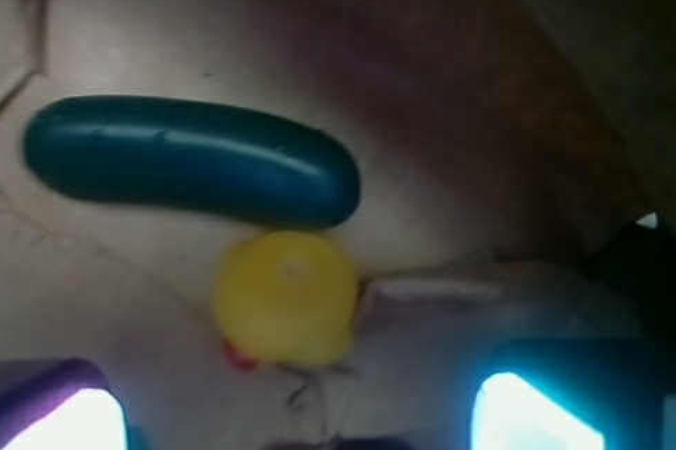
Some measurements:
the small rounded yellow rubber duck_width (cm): 3.0
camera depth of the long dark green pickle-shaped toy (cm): 9.2
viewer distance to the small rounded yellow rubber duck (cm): 9.5
